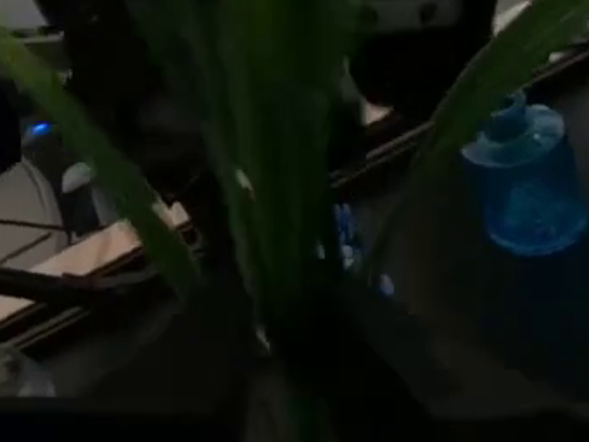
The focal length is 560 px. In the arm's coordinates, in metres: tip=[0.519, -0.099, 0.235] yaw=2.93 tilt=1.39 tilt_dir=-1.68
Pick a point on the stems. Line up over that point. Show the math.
Stems: pixel (272, 270)
Going straight down, the gripper lands at: (286, 280)
Offset right in the image ≈ 0.002 m
Offset up in the image ≈ -0.010 m
Image right, in the arm's axes = (cos(yaw), sin(yaw)) = (cos(2.93), sin(2.93)) = (-0.978, 0.210)
Image up, in the arm's axes = (-sin(yaw), cos(yaw)) = (-0.210, -0.978)
Move = offset right * image right + offset up * image up = 0.002 * (-0.978, 0.210) + (-0.010) * (-0.210, -0.978) = (0.000, 0.010) m
Target = tip + move = (0.519, -0.099) + (0.000, 0.010) = (0.519, -0.089) m
Length of the move = sqrt(0.000^2 + 0.010^2) = 0.010 m
Lined up already (within 0.02 m)? 0.010 < 0.02, so yes
